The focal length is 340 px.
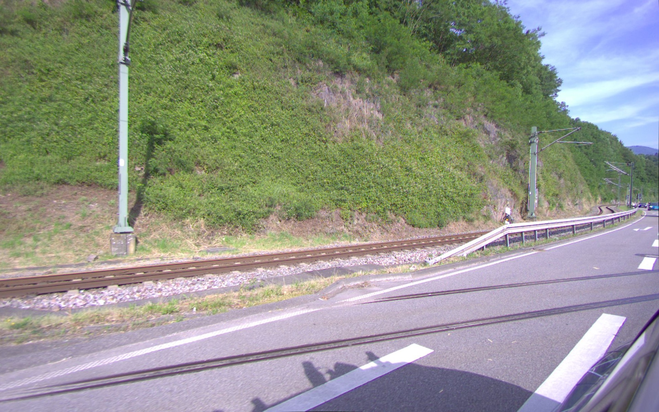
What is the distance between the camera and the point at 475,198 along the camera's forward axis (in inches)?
941

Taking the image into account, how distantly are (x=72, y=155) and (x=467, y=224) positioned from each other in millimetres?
20620

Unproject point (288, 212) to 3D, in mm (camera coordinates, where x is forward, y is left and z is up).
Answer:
(14122, 1522, -425)

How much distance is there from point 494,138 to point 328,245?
25.2 m

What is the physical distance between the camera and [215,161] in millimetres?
15228

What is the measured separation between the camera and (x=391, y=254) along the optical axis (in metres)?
10.2

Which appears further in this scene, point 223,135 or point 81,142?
point 223,135

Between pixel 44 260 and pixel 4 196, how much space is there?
371 cm

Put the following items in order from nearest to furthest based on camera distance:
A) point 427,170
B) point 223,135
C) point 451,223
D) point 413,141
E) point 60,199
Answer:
point 60,199 → point 223,135 → point 451,223 → point 427,170 → point 413,141

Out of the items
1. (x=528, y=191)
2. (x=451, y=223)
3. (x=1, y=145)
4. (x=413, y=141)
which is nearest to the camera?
(x=1, y=145)

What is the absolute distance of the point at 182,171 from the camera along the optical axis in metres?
14.1

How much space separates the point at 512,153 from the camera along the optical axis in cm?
3165

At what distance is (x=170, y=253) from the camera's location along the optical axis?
10.7 meters

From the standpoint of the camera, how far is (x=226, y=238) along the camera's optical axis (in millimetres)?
12256

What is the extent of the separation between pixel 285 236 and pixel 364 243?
3.04 metres

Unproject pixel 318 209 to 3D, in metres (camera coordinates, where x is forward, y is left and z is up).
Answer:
(15.28, 0.29, -0.31)

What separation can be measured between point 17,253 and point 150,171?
5247 millimetres

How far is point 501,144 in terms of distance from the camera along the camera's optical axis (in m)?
31.1

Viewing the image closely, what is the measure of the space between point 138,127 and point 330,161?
9.42 metres

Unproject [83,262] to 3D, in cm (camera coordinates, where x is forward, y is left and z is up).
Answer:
(926, 656, -159)

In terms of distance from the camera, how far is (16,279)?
23.2ft

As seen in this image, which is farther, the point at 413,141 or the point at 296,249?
the point at 413,141

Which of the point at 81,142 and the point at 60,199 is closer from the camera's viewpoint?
the point at 60,199
